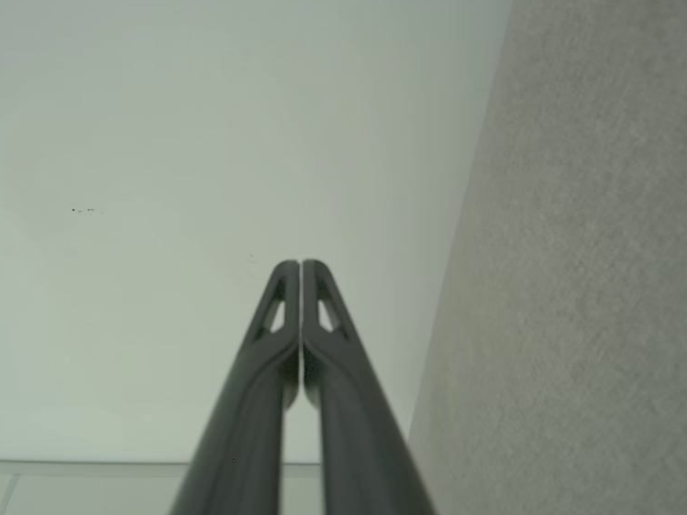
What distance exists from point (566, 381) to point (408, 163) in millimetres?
430

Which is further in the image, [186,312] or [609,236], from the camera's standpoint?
[186,312]

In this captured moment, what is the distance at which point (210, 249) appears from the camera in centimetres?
67.1

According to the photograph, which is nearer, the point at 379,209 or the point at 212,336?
the point at 379,209

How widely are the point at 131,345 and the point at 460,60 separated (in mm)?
657

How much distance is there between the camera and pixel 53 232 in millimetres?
624

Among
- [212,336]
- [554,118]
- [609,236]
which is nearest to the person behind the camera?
[609,236]

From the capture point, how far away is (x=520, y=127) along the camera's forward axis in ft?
0.924

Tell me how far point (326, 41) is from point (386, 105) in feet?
0.355

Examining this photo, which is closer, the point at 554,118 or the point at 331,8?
the point at 554,118

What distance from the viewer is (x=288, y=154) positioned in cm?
59.9

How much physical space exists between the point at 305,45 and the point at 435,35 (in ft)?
0.498

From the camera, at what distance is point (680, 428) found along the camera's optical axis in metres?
0.170

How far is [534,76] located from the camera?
10.43 inches

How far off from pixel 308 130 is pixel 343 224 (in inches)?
5.97

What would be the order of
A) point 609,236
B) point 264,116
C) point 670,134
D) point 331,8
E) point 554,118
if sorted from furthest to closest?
point 264,116 → point 331,8 → point 554,118 → point 609,236 → point 670,134

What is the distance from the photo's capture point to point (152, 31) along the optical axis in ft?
1.649

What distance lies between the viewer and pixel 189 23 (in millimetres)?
500

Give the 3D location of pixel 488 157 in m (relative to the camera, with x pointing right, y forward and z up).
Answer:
(0.105, 0.336, 0.073)

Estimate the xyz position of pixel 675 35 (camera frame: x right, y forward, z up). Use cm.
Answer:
(12.0, 16.8, 8.0)

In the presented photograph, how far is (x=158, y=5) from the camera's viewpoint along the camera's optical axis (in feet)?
1.600

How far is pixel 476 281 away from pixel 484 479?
0.473ft

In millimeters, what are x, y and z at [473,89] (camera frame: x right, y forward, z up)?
(159, 561, 207)
